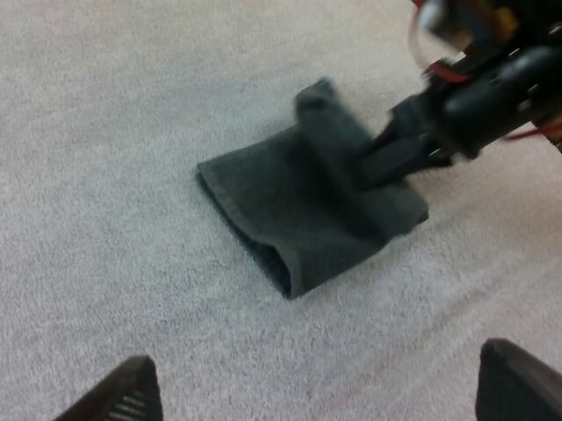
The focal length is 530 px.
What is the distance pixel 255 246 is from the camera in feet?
1.349

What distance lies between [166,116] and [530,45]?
289 mm

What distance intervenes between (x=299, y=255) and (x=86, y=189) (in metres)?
0.168

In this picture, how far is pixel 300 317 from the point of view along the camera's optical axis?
0.405 metres

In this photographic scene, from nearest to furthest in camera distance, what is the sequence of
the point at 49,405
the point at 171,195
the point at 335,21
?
the point at 49,405 → the point at 171,195 → the point at 335,21

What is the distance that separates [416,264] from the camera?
1.497 ft

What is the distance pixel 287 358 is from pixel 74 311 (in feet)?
0.492

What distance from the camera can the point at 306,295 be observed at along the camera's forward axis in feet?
1.357

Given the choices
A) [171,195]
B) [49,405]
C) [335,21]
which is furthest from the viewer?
[335,21]

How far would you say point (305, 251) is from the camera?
412 mm

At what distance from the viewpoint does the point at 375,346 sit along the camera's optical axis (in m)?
0.408

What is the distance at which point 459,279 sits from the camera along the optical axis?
0.459 m

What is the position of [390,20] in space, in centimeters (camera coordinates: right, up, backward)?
(11.3, 22.9, -61.8)

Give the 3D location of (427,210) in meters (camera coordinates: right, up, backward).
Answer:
(0.120, 0.009, -0.478)

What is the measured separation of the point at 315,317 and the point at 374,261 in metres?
0.075

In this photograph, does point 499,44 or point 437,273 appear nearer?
point 499,44

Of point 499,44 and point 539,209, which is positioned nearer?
point 499,44

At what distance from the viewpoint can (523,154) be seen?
0.559 metres

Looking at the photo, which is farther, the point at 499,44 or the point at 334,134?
the point at 334,134

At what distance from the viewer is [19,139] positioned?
16.32 inches

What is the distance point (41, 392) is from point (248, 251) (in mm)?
168

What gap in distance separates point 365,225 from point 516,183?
19.0 cm

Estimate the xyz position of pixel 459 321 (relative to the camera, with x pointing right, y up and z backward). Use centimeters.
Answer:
(13.6, -8.3, -43.8)
